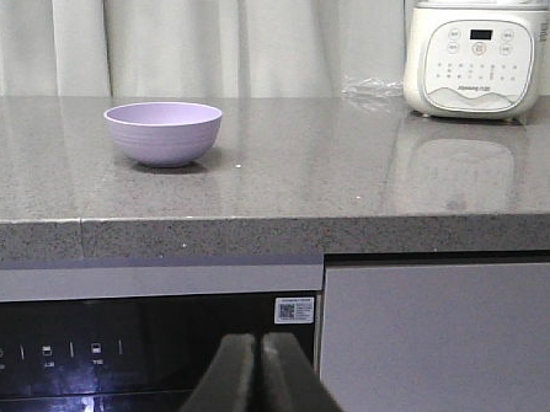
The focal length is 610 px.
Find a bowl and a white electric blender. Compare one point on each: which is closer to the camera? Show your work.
Bowl: at (160, 134), depth ≈ 65.0 cm
White electric blender: at (480, 15), depth ≈ 88.7 cm
Compare the depths: 65.0 < 88.7
Closer: bowl
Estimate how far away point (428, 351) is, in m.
0.650
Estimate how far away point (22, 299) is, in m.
0.588
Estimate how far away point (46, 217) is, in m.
0.555
